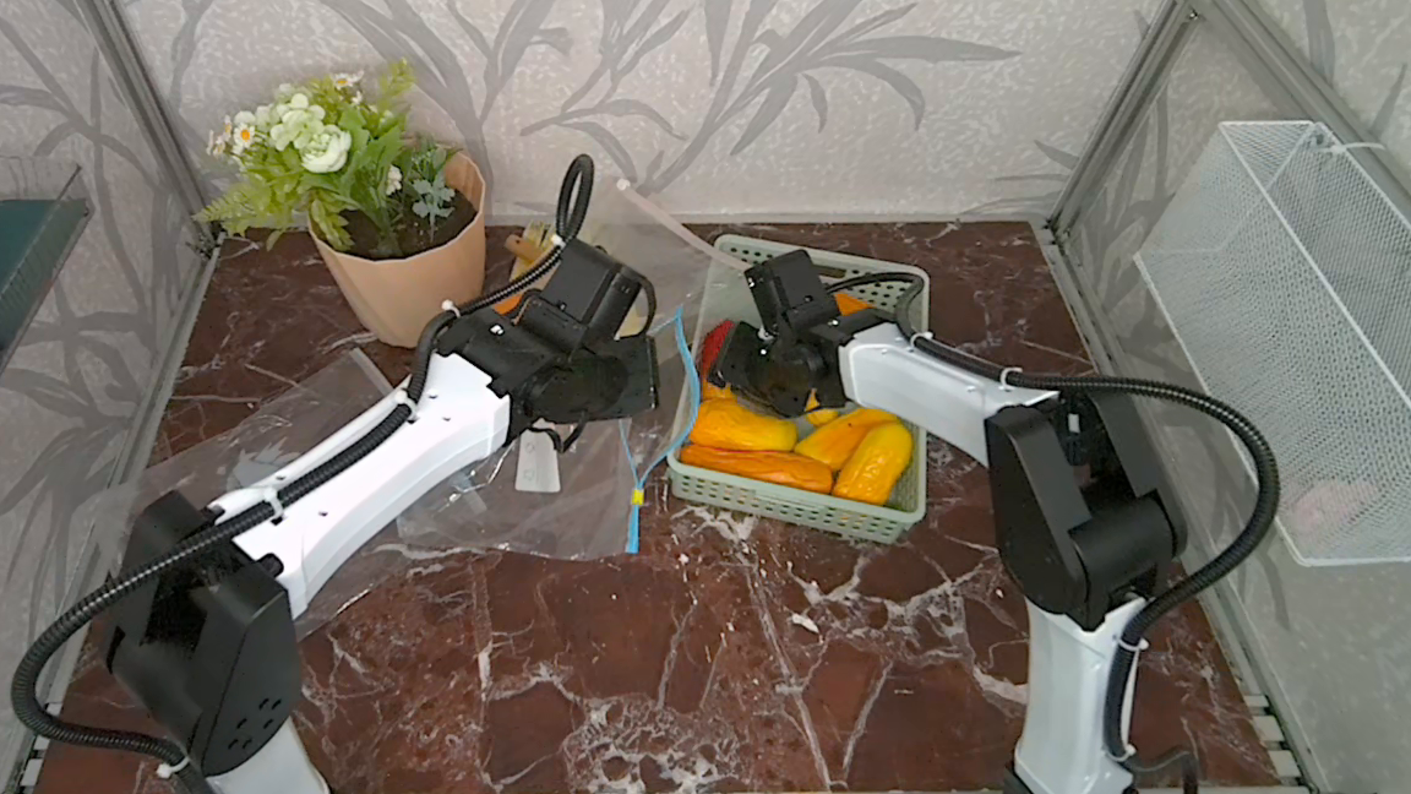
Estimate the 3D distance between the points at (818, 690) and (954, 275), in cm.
58.2
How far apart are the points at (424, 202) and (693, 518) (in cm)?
46.7
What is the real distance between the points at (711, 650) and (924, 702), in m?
0.201
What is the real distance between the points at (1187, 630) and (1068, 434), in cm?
46.8
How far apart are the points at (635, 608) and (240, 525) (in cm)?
53.0
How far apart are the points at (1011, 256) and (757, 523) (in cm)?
54.2
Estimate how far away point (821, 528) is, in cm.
93.7
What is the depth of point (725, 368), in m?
0.906
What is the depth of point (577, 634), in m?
0.880
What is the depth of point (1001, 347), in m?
1.104
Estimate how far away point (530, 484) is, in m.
0.896
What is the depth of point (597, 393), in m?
0.704
